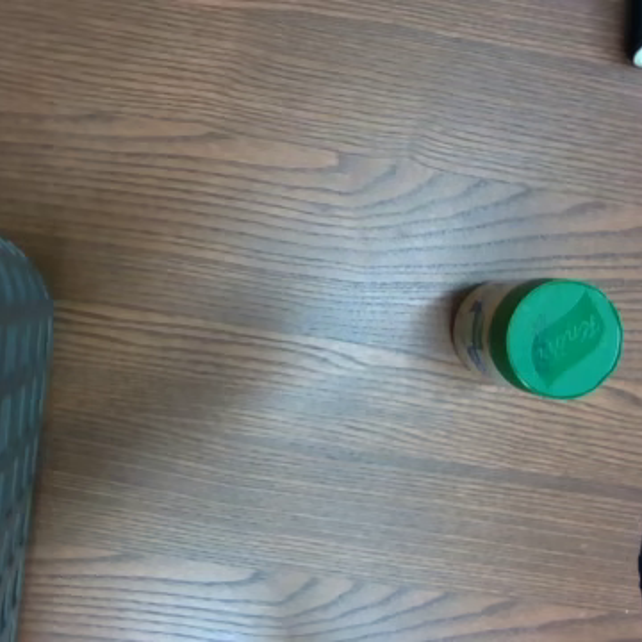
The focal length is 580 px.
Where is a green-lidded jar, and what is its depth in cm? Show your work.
Pixel: (537, 329)
Edge pixels: (537, 280), (537, 395)
Size in pixels = 395 − 280 = 115 px
True size ≈ 6.1 cm
Distance = focal length × true size / size in pixels = 580 × 6.1 / 115 = 30.8 cm
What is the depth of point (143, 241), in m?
0.376
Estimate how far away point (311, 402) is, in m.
0.389
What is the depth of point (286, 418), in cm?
38.8
